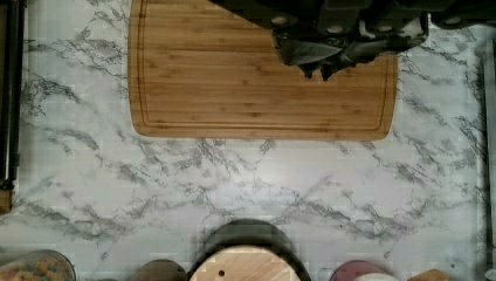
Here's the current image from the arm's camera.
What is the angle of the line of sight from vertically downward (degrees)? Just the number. 3
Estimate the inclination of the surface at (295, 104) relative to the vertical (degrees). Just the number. 89
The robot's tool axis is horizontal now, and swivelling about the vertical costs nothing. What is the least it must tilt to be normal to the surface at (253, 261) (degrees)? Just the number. 86
